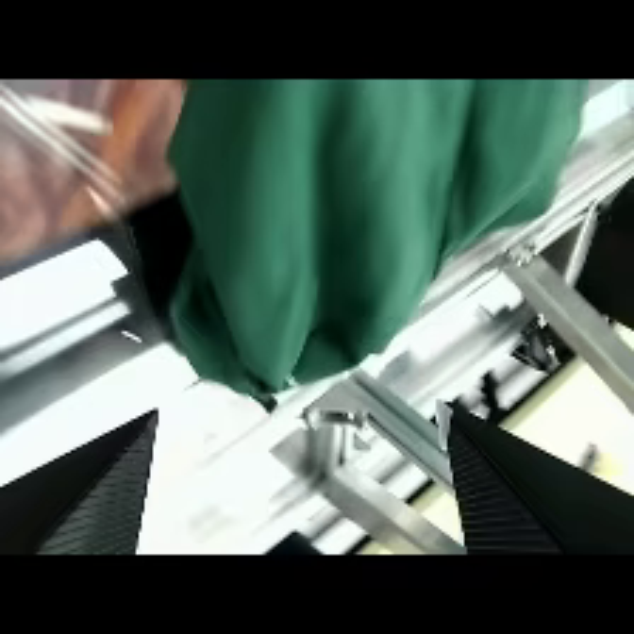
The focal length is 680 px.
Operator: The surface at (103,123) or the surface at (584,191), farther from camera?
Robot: The surface at (584,191).
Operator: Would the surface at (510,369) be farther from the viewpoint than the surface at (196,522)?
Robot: Yes.
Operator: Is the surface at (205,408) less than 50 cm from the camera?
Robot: Yes.
